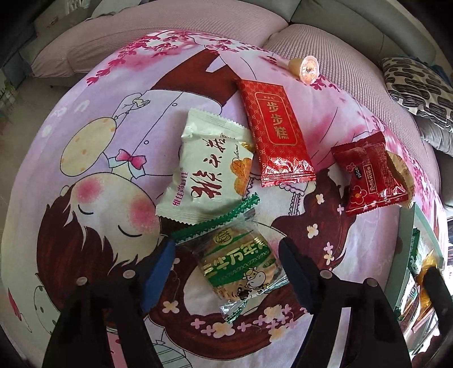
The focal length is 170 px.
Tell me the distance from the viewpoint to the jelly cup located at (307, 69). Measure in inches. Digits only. 6.9
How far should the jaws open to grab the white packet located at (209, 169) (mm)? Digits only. 50
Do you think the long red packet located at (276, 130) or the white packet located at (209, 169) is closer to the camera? white packet
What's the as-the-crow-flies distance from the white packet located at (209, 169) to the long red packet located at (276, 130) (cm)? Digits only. 7.2
